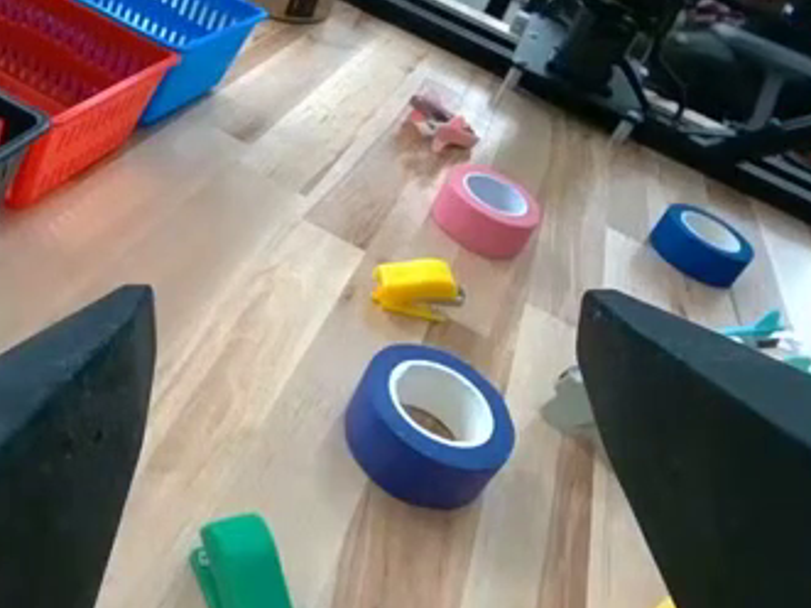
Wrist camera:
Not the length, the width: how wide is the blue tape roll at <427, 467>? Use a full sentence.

Width-wise, the blue tape roll at <427, 467> comes in at 59 mm.

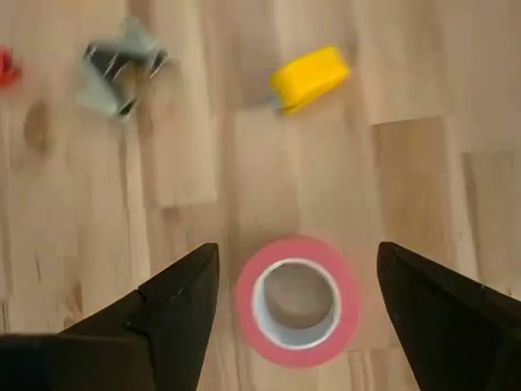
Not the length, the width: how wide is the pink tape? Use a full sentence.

Width-wise, the pink tape comes in at 58 mm.

